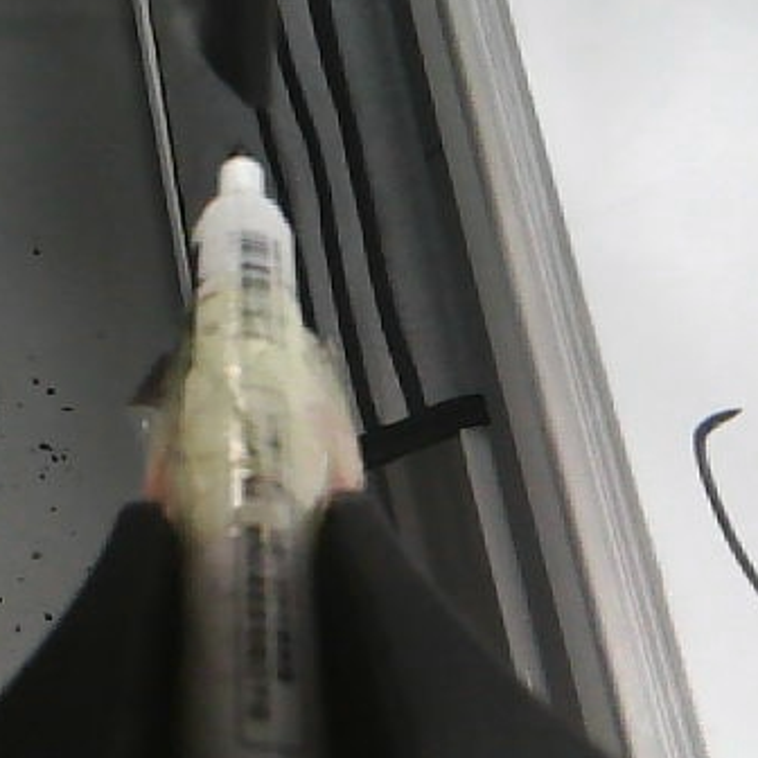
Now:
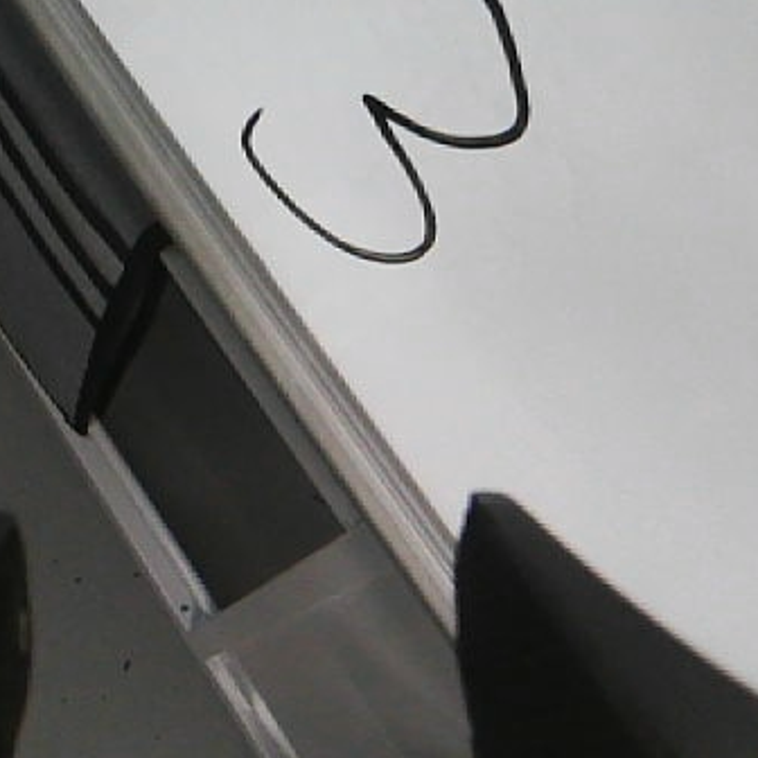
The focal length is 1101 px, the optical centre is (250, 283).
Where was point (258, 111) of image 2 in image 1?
[733, 411]
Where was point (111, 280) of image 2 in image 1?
[384, 418]
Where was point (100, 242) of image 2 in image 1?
[393, 377]
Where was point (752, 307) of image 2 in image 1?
out of view
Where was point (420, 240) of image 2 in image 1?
out of view
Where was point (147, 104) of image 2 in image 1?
[589, 334]
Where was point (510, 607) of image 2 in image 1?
on the gripper
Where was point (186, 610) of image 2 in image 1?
hidden
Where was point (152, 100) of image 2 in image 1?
[597, 331]
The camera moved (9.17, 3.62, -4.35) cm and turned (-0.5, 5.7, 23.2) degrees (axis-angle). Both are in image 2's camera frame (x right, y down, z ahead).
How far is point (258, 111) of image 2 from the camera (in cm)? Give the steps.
Same point in image 1: (733, 411)
Lens distortion: small
Corrected for the turn = (733, 411) rotated by (0.5, -5.7, -23.2) degrees = (619, 225)
Parallax in x = 619 - 258 = 361 px
Pixels from centre = 619 - 250 = 369 px
Depth = (focal length * move right - pixels from centre * move ahead) / parallax = (1101 * 9.17 - 369 * (-4.35)) / 361 = (10096.17 - (-1605.15)) / 361 = 11701.32 / 361 = 32.4 cm
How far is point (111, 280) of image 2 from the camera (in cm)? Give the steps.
Same point in image 1: (384, 418)
Lens distortion: small
Corrected for the turn = (384, 418) rotated by (0.5, -5.7, -23.2) degrees = (317, 366)
Parallax in x = 317 - 111 = 206 px
Pixels from centre = 317 - 250 = 67 px
Depth = (focal length * move right - pixels from centre * move ahead) / parallax = (1101 * 9.17 - 67 * (-4.35)) / 206 = (10096.17 - (-291.45)) / 206 = 10387.62 / 206 = 50.4 cm
